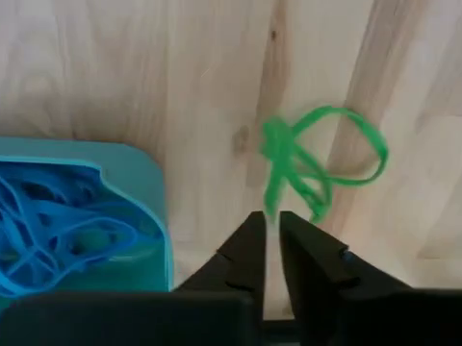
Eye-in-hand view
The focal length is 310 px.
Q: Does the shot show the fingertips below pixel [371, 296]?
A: no
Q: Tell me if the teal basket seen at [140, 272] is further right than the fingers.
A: no
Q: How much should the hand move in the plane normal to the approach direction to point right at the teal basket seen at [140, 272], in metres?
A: left 0.069 m, down 0.057 m
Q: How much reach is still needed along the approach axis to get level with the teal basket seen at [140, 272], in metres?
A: approx. 0.051 m
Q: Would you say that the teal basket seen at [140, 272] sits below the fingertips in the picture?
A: yes
